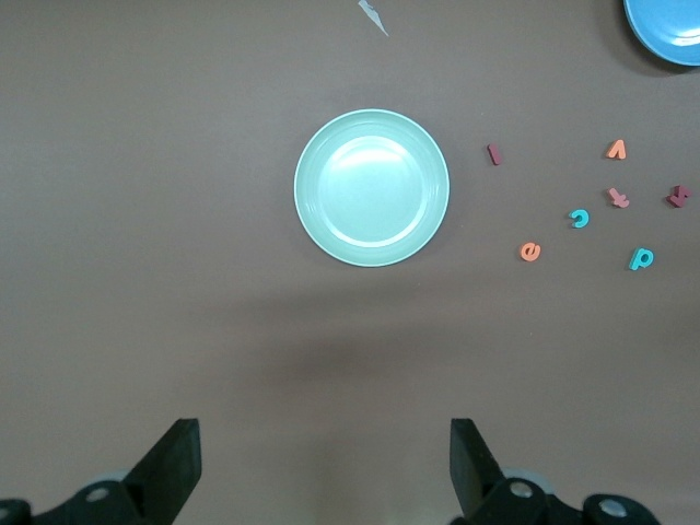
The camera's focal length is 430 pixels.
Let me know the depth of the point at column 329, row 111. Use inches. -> The depth is 21.4 in.
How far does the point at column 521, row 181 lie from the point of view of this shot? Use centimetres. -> Looks like 56.3 cm.
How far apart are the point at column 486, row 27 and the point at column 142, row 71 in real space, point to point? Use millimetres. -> I'd say 438 mm.
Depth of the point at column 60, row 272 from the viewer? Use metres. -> It's 0.574 m away.
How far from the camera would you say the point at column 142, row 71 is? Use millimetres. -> Its depth is about 533 mm.
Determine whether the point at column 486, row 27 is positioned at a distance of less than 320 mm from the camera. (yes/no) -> No
